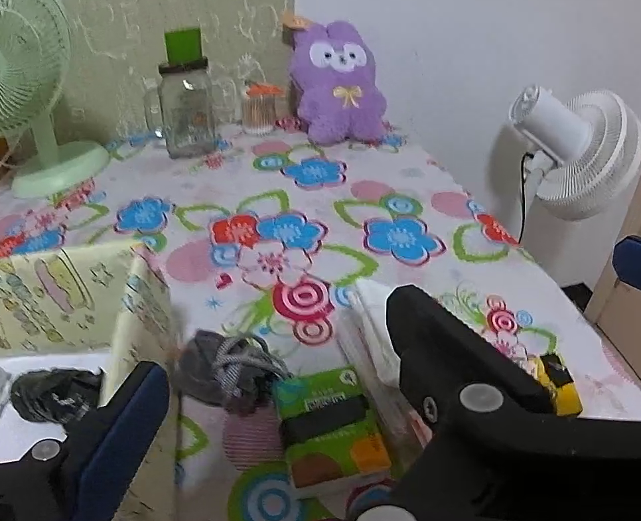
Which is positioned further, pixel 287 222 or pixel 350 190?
pixel 350 190

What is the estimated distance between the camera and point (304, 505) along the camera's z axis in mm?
199

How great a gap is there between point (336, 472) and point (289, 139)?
0.523 m

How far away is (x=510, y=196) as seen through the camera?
37.21 inches

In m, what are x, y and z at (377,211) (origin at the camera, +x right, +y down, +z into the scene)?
(0.063, -0.054, 0.445)

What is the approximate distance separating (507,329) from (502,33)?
68.3 cm

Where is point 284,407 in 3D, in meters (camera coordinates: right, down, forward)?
(-0.021, 0.086, 0.228)

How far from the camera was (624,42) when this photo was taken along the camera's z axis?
2.388 ft

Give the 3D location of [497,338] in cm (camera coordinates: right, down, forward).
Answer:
(13.9, 6.2, 29.7)

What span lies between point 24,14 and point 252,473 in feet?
1.724

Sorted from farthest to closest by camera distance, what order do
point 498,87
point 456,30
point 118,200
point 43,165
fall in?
point 498,87, point 456,30, point 43,165, point 118,200

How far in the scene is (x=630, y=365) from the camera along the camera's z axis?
108.4cm

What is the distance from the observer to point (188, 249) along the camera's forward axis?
1.274 ft

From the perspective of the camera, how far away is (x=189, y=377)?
226 millimetres

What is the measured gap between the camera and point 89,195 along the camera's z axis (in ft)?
1.592

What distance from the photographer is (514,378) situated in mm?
62

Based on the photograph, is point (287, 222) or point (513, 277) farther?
point (287, 222)

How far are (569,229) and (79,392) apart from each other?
1.283 meters

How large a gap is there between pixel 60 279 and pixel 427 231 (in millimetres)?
338

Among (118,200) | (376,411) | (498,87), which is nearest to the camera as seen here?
(376,411)

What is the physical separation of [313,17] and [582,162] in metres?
0.559

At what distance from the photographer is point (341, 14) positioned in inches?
24.22

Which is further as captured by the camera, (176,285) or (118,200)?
(118,200)
